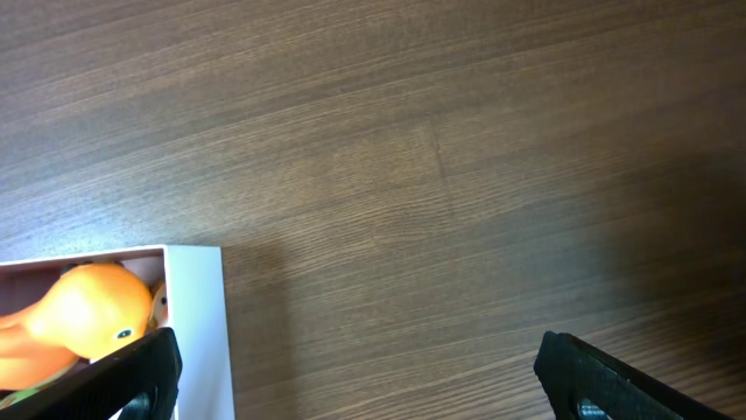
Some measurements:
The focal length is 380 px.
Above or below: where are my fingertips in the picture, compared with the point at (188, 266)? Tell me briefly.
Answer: The fingertips appear below the point at (188, 266) in the picture.
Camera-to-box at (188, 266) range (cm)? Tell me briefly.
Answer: The scene depth at the box at (188, 266) is 27.0 cm.
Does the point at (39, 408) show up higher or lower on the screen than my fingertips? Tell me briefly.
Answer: In the frame, the point at (39, 408) appears lower than the fingertips.
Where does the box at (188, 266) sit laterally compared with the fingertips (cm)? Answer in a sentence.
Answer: The side-to-side move that centers the gripper on the box at (188, 266) is 13.1 cm left.
